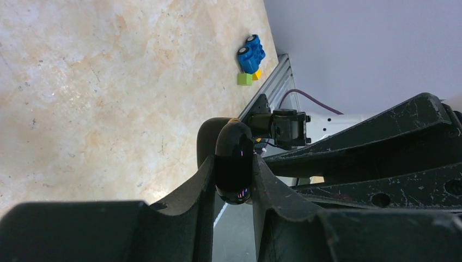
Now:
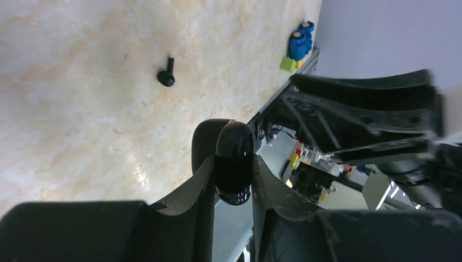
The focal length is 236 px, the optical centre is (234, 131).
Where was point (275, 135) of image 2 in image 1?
[264, 149]
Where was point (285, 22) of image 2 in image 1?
[223, 43]
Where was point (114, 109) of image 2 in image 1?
[38, 168]
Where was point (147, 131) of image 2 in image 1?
[86, 178]
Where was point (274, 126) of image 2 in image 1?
[258, 139]
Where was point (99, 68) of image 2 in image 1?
[8, 137]
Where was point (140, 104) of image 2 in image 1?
[67, 157]
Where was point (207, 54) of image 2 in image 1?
[131, 97]
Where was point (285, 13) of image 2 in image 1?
[218, 36]
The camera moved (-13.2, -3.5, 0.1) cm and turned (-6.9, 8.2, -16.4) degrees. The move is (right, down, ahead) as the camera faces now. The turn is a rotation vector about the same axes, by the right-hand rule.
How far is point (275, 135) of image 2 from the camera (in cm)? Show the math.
In image 1: (264, 149)
Lens distortion: small
Corrected for the turn = (264, 149) rotated by (6.9, -8.2, 16.4) degrees = (228, 124)
Disparity in x = 228 - 275 = -47 px
Pixels from centre = 228 - 234 = -6 px
Depth = (focal length · move right - pixels from centre · move ahead) / disparity = (236 · (-13.2) - (-6) · 0.1) / (-47) = (-3115.2 - (-0.6)) / (-47) = -3114.6 / (-47) = 66.3 cm
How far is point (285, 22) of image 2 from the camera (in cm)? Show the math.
In image 1: (223, 43)
Lens distortion: small
Corrected for the turn = (223, 43) rotated by (6.9, -8.2, 16.4) degrees = (219, 4)
Disparity in x = 219 - 285 = -66 px
Pixels from centre = 219 - 234 = -15 px
Depth = (focal length · move right - pixels from centre · move ahead) / disparity = (236 · (-13.2) - (-15) · 0.1) / (-66) = (-3115.2 - (-1.5)) / (-66) = -3113.7 / (-66) = 47.2 cm
